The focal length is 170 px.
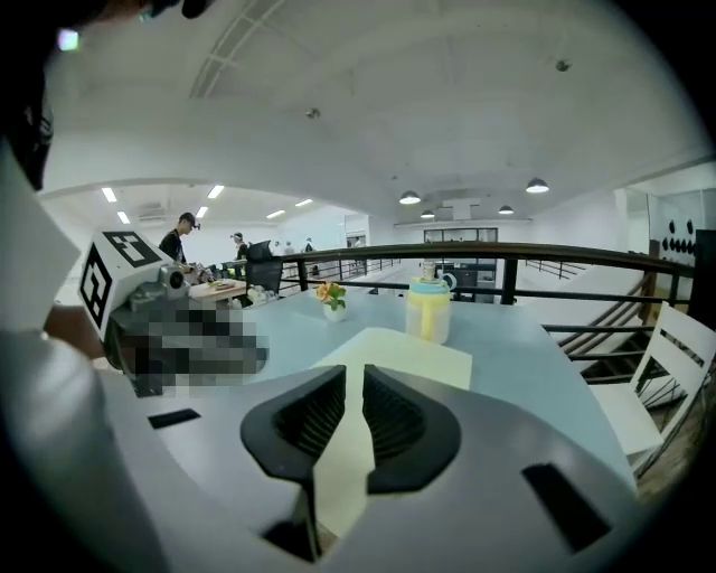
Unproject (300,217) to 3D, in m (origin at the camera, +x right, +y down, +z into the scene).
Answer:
(-2.175, -2.436, 5.886)

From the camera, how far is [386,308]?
70.7 centimetres

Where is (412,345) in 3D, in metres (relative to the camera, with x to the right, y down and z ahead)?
(0.113, 0.132, 0.336)

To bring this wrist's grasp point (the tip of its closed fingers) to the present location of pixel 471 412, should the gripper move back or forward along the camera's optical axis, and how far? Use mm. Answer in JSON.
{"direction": "back", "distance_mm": 59}

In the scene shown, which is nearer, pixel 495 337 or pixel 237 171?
pixel 495 337

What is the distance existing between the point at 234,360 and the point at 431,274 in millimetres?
425

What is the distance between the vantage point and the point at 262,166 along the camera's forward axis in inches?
88.33

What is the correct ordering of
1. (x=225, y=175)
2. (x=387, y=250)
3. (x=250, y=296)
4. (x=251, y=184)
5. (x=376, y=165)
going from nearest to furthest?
(x=387, y=250) < (x=250, y=296) < (x=225, y=175) < (x=251, y=184) < (x=376, y=165)

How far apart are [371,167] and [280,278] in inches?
157.41

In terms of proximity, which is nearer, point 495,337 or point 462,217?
point 495,337

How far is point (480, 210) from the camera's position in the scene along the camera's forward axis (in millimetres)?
4986

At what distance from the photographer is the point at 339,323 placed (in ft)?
1.907

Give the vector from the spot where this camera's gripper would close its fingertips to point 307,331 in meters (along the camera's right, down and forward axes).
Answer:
(-0.164, 0.109, 0.427)

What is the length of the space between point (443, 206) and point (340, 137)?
438.4 cm

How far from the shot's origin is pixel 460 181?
4196mm

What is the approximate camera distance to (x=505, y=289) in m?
0.674

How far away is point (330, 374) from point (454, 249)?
84.6 cm

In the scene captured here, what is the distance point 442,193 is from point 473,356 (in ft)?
20.611

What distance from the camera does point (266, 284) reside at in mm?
1279

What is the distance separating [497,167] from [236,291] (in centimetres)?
603.3

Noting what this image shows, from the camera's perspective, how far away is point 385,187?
475.2 cm

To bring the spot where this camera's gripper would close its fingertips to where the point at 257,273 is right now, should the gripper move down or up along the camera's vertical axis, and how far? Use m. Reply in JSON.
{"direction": "up", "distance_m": 0.132}

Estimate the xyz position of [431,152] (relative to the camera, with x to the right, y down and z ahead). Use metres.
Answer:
(1.731, -3.109, 3.259)

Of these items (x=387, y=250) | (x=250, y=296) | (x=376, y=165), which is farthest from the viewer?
(x=376, y=165)

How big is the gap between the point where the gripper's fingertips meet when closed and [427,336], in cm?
28.9

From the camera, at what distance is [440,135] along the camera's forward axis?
2.705m

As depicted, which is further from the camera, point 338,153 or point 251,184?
point 338,153
